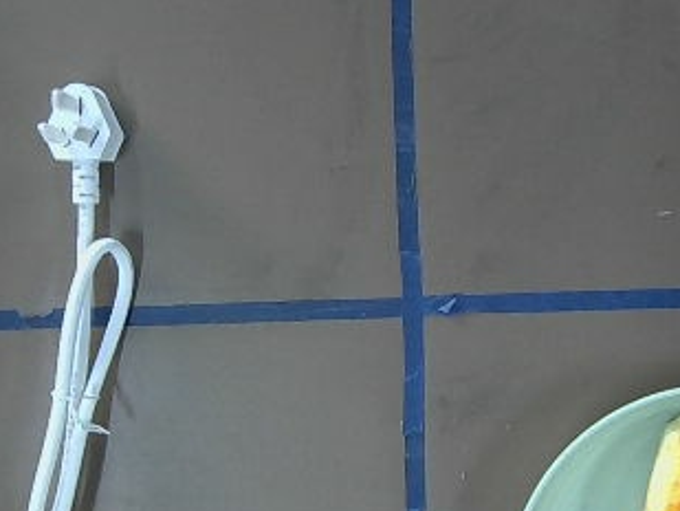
Kindly provide the distance between the point at (67, 203) and the table at (656, 31). Give it in cm.
Roughly 29.7cm
What's the depth to the point at (67, 203), in cm?
Roughly 50.9cm
the depth at the table at (656, 31), in cm?
Roughly 48.9cm
How far is the point at (546, 313) to the point at (254, 300), in cm?
Roughly 14.4cm
Say the depth of the point at (546, 313). Give it in cm.
Roughly 49.6cm
Please report the distance between the lens and the point at (16, 452). Give it in cm.
Roughly 51.4cm
Could you estimate how far the point at (593, 388) is from the camera, in cm?
Roughly 49.6cm
Please verify whether the lens is less than 29cm from the point at (654, 346).
No
